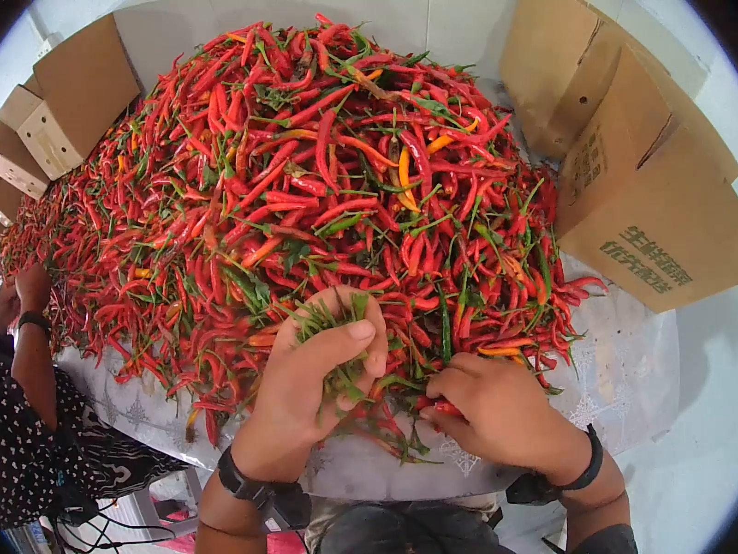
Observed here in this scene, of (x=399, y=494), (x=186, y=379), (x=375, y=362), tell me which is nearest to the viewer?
(x=375, y=362)

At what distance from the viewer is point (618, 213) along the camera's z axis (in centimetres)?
21.2

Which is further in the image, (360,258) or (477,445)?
(360,258)

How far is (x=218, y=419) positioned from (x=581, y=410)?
441 mm

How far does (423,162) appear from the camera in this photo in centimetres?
23.5

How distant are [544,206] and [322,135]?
307 mm

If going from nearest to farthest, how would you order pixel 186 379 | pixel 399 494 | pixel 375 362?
pixel 375 362
pixel 399 494
pixel 186 379

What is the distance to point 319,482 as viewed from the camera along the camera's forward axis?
9.54 inches

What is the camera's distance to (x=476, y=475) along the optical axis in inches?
9.34

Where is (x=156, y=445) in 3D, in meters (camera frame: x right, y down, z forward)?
(-0.282, 0.221, 0.246)

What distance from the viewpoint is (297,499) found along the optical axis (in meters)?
0.164

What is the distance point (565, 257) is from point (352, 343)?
32.9 cm

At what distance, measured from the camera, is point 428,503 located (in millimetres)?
325

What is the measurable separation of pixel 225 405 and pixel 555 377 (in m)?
0.385

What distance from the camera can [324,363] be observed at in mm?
145

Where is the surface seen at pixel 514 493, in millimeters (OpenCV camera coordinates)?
(148, 213, 191)

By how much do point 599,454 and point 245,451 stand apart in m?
0.318

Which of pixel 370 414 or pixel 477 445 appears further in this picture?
pixel 370 414

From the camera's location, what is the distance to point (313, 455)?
0.252 meters

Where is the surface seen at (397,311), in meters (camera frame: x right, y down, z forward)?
(0.024, 0.030, 0.246)

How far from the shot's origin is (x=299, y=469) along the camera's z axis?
193 millimetres

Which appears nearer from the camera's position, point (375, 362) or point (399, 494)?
point (375, 362)

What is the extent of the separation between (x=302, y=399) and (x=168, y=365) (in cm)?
26.1
